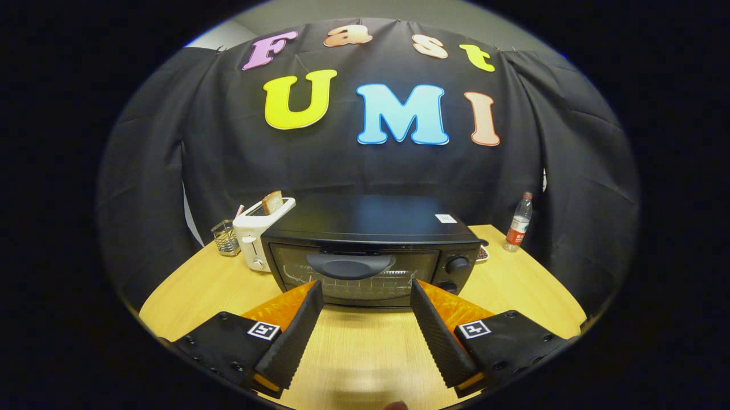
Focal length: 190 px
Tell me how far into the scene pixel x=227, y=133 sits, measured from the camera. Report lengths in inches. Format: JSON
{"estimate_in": 23.7}
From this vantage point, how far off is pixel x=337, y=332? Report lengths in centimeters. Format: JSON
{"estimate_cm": 24.3}
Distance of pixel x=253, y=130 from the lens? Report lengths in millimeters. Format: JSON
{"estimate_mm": 621}
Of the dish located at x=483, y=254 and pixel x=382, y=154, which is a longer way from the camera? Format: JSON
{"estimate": "pixel x=382, y=154"}
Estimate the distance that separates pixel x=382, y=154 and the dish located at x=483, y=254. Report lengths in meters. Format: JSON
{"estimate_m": 0.547}
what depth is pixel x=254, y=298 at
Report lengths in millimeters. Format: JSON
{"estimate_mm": 291}
